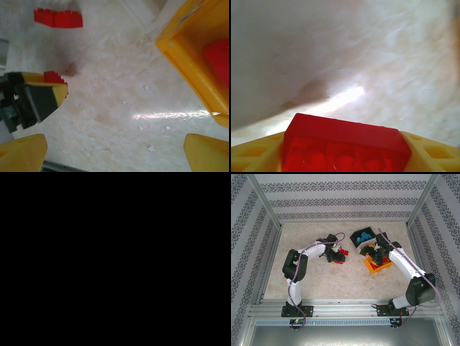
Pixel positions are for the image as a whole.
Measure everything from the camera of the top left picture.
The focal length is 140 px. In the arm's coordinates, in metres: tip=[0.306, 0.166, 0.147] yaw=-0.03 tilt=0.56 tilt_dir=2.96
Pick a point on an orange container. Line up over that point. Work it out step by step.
Orange container: pixel (186, 60)
Spot straight below the gripper: (164, 82)
Offset right in the image ≈ 0.027 m
Offset up in the image ≈ 0.041 m
Image right, in the arm's axes = (cos(yaw), sin(yaw)) = (cos(-0.03), sin(-0.03)) = (1.000, -0.030)
Image up, in the arm's axes = (-sin(yaw), cos(yaw)) = (0.030, 1.000)
Move = offset right * image right + offset up * image up = 0.027 * (1.000, -0.030) + 0.041 * (0.030, 1.000) = (0.028, 0.040) m
Goal = tip + move = (0.306, 0.166) + (0.028, 0.040) = (0.334, 0.206) m
Distance to move = sqrt(0.028^2 + 0.040^2) = 0.049 m
Already lined up (within 0.02 m)? 0.049 >= 0.02, so no
